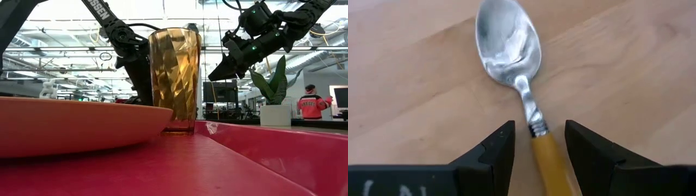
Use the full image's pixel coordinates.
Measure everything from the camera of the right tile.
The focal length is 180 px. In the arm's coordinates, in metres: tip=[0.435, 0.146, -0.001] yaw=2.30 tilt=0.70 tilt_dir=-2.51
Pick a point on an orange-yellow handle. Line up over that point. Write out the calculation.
Orange-yellow handle: pixel (549, 158)
Where the gripper would land: (540, 130)
Offset right in the image ≈ 0.004 m
Offset up in the image ≈ -0.017 m
Image right, in the arm's axes = (cos(yaw), sin(yaw)) = (cos(2.30), sin(2.30)) = (-0.666, 0.746)
Image up, in the arm's axes = (-sin(yaw), cos(yaw)) = (-0.746, -0.666)
Move = offset right · image right + offset up · image up = 0.004 · (-0.666, 0.746) + (-0.017) · (-0.746, -0.666) = (0.010, 0.014) m
New position = tip + move = (0.435, 0.146) + (0.010, 0.014) = (0.445, 0.160) m
Distance to move = √(0.010² + 0.014²) = 0.017 m
Already lined up (within 0.02 m)? 0.017 < 0.02, so yes
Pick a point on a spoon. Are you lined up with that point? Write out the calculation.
Spoon: pixel (514, 51)
Where the gripper would land: (540, 130)
Offset right in the image ≈ -0.018 m
Offset up in the image ≈ 0.051 m
Image right, in the arm's axes = (cos(yaw), sin(yaw)) = (cos(2.30), sin(2.30)) = (-0.666, 0.746)
Image up, in the arm's axes = (-sin(yaw), cos(yaw)) = (-0.746, -0.666)
Move = offset right · image right + offset up · image up = -0.018 · (-0.666, 0.746) + 0.051 · (-0.746, -0.666) = (-0.026, -0.047) m
New position = tip + move = (0.435, 0.146) + (-0.026, -0.047) = (0.409, 0.099) m
Distance to move = √((-0.026)² + (-0.047)²) = 0.054 m
Lined up (within 0.02 m)? 0.054 ≥ 0.02, so no
